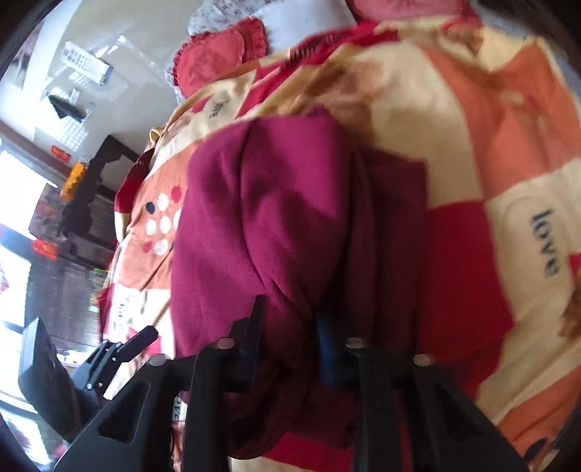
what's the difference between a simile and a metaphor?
A simile compares things using words like "like" or "as", while a metaphor says one thing is another.

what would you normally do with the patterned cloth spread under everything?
It looks like a bedspread or quilt, so it's normally used to cover a bed.

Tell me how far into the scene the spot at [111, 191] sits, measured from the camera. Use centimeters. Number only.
179.7

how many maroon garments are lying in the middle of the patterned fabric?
just one

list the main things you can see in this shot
maroon garment, patterned bedding, red and white cushions, black gripper fingers

